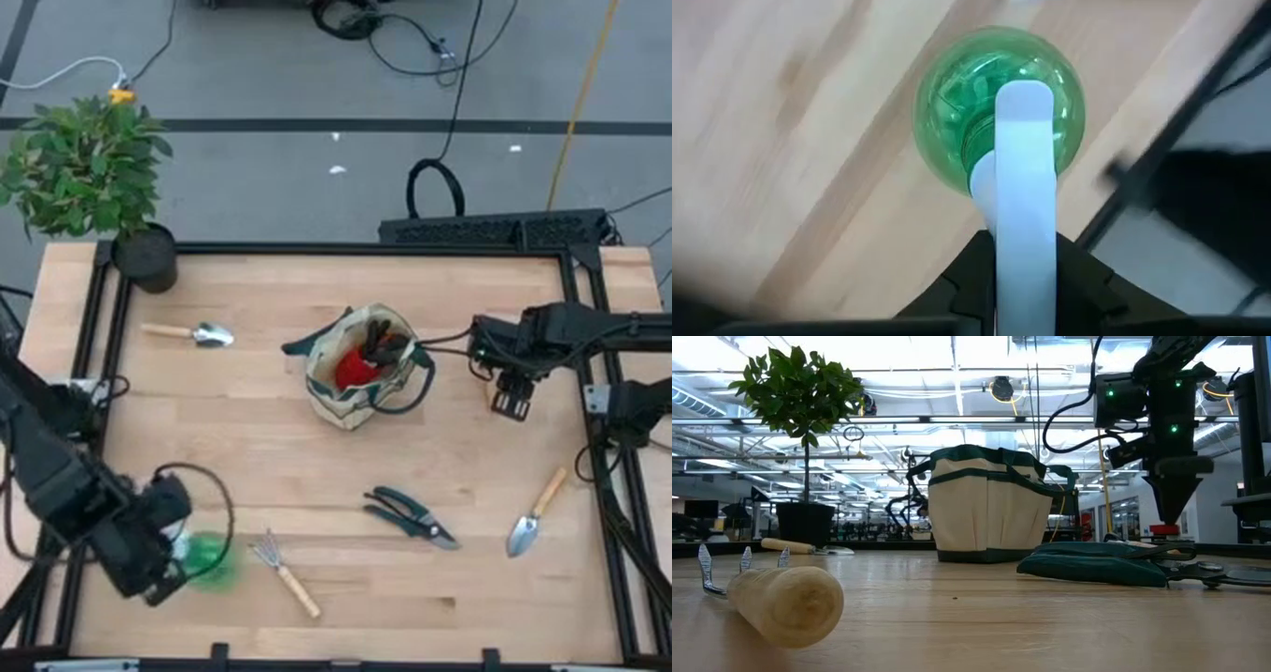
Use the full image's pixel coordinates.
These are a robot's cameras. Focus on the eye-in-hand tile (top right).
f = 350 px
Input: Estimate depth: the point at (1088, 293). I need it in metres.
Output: ~0.064 m
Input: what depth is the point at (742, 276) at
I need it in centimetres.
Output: ~22.9 cm
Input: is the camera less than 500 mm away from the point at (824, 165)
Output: yes
